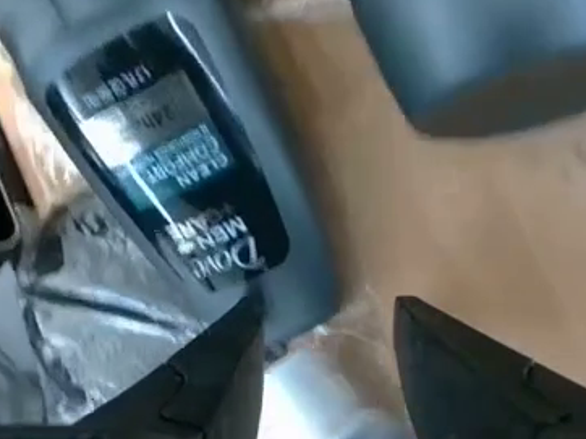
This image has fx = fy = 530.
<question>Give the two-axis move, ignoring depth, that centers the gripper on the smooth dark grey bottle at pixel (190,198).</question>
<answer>Left 0.026 m and up 0.028 m</answer>
